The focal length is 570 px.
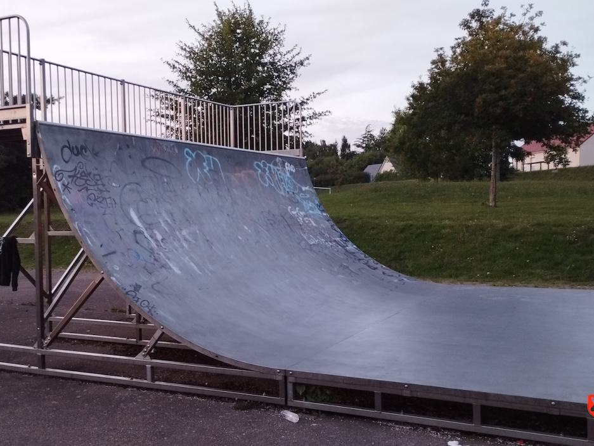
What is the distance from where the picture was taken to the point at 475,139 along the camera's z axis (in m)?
16.7

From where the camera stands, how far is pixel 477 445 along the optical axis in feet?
12.9

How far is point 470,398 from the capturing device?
4063 mm

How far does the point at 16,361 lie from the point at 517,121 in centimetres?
1431

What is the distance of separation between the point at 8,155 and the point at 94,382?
2665cm

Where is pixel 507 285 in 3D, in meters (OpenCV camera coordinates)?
(4.13, 1.23, 11.23)

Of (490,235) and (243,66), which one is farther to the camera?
(243,66)

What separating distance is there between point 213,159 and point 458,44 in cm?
1259

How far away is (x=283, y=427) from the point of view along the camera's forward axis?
4358 millimetres

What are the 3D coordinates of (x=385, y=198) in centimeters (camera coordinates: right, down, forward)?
(364, -102, 2364)

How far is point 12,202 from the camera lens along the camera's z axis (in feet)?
96.3

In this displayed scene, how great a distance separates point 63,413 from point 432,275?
373 inches

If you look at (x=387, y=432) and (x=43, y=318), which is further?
(x=43, y=318)

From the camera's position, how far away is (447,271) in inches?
506

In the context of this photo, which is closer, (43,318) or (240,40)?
(43,318)

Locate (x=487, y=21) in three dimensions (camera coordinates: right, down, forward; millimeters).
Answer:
(5996, -6337, 18000)

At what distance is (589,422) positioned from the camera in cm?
378

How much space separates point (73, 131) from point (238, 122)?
6164 mm

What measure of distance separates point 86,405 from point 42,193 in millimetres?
2636

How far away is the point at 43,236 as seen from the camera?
6.35 meters

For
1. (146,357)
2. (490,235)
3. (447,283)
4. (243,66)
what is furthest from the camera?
(243,66)

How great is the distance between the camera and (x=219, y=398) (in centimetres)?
507

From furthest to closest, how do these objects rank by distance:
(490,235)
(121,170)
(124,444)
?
(490,235) → (121,170) → (124,444)
